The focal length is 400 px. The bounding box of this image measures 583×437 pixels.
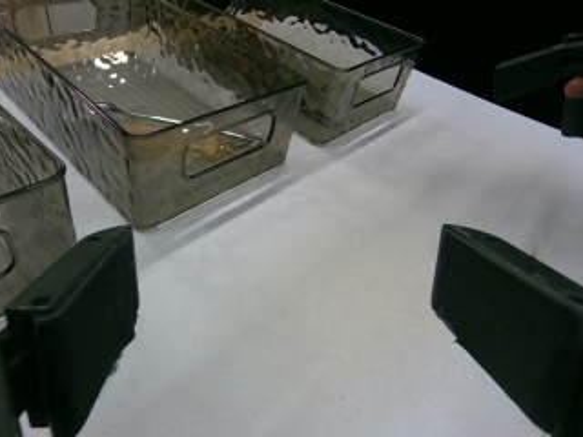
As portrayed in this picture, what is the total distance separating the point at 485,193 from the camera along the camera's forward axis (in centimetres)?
37.9

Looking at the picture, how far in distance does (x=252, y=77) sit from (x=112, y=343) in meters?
0.297

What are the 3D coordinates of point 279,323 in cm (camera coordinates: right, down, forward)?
(-0.7, 6.1, 23.2)

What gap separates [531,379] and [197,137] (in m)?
0.211

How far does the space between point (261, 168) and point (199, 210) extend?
6.7 cm

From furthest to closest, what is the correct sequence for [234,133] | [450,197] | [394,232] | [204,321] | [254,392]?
[450,197] > [394,232] > [234,133] > [204,321] > [254,392]

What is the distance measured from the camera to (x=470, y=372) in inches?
9.33

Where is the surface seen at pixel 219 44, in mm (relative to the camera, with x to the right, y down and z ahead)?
(-64, -155, 347)

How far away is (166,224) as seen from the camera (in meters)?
0.268

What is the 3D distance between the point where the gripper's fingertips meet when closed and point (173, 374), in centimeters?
12.5

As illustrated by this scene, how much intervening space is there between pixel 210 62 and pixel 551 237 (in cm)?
33.4

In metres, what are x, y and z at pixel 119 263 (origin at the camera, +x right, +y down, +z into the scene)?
(-0.037, 0.009, 0.081)

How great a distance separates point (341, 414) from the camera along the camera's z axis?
202 mm

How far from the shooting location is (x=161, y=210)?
25.8cm

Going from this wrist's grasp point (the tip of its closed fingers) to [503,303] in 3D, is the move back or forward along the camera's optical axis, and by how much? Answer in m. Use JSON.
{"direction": "back", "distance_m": 0.035}

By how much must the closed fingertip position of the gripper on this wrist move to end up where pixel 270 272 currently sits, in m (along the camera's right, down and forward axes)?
(-0.013, 0.027, 0.145)

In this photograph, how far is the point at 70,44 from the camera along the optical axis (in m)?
0.391

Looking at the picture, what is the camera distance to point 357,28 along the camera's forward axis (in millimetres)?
461

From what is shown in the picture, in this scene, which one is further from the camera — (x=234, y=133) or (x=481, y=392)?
(x=234, y=133)

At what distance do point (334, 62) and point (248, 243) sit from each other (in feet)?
1.039

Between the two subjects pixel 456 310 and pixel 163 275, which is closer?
pixel 456 310

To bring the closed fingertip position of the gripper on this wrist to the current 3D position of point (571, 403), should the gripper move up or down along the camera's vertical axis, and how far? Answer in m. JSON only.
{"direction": "down", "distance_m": 0.022}

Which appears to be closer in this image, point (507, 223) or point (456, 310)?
point (456, 310)

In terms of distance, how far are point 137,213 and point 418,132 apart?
1.045 feet

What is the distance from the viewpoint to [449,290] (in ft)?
0.307

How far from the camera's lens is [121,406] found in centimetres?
18.0

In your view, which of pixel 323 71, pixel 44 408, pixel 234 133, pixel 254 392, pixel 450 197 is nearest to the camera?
pixel 44 408
